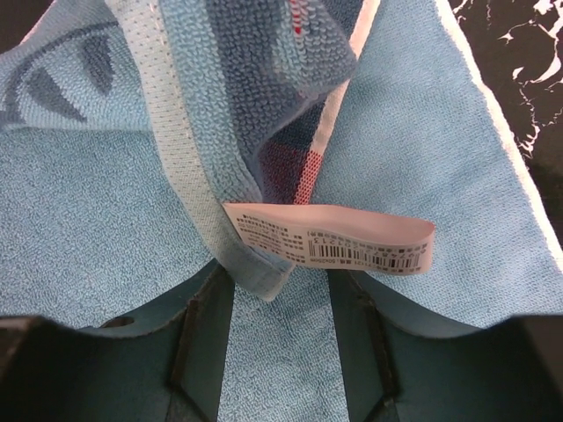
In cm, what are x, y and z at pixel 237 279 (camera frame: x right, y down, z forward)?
(-1.7, 2.3, 12.4)

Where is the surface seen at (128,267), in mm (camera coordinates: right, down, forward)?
(-72, 24, 158)

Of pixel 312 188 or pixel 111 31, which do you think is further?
pixel 312 188

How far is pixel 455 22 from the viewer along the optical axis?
0.492 feet

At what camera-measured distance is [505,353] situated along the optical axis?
0.037 meters

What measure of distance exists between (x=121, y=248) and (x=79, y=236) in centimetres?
2.1

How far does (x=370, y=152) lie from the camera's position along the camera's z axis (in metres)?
0.153

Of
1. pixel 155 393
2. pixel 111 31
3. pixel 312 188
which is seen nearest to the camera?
pixel 155 393

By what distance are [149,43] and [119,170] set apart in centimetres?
9.4

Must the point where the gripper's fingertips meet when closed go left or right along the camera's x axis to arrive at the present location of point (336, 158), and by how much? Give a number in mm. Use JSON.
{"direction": "right", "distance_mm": 25}

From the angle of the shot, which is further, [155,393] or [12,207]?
[12,207]

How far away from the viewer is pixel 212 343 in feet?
0.340

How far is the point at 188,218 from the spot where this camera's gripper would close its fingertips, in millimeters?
46

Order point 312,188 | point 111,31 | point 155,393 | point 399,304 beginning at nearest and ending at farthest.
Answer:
point 155,393 → point 399,304 → point 111,31 → point 312,188

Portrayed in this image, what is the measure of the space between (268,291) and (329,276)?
2.8 centimetres

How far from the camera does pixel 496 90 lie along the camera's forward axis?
0.493ft

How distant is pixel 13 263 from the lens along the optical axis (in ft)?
0.526

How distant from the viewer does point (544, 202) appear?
0.494 ft

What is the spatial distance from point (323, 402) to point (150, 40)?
0.155m

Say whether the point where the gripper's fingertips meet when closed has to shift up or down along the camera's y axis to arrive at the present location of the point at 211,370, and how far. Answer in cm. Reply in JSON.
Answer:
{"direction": "down", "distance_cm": 2.7}

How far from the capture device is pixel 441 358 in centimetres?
4.7

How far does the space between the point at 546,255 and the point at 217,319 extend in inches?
5.69

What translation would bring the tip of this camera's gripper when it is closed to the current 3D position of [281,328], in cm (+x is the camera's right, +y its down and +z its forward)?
(0.0, 3.2, 0.7)

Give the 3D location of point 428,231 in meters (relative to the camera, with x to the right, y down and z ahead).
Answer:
(0.033, 0.004, 0.078)

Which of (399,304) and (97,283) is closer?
(399,304)

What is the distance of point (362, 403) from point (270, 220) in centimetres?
5.2

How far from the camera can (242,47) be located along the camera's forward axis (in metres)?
0.075
